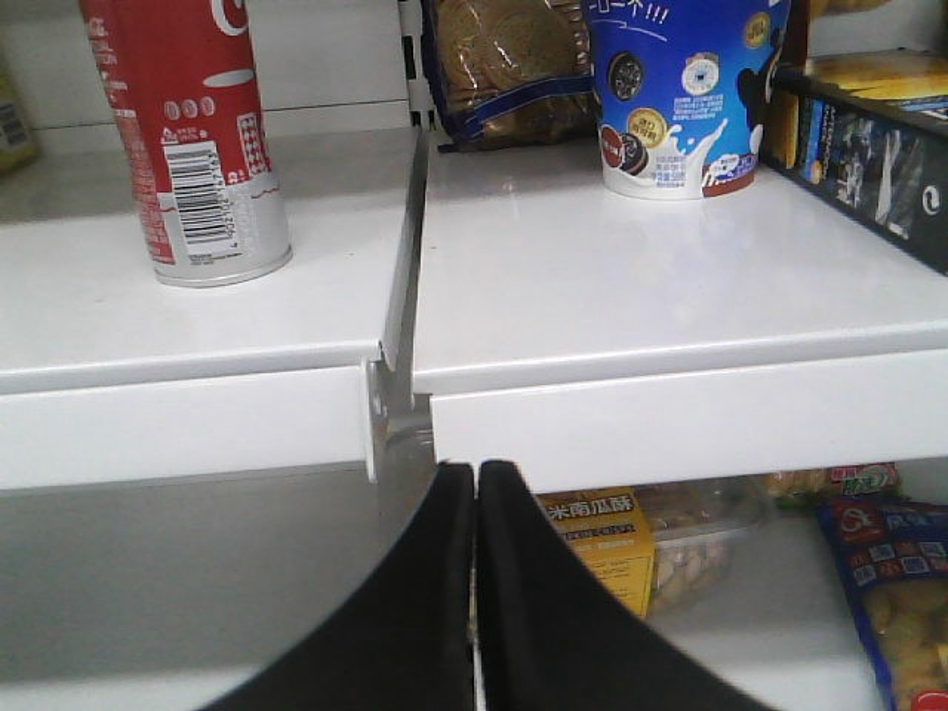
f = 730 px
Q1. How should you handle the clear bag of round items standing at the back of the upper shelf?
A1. Grip it gently and avoid squeezing hard, since the contents could be crushed or the bag could tear.

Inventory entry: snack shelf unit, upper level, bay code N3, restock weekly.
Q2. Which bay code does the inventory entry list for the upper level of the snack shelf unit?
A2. The entry lists bay code N3.

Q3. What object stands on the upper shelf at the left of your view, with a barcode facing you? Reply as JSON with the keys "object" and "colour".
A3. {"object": "drink can", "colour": "red"}

Q4. Which direction along the image's vertical axis must the gripper shift to point at the biscuit bag at <504, 59>?
A4. up

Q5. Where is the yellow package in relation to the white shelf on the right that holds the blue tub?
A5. The yellow package is underneath that white shelf, on the level below.

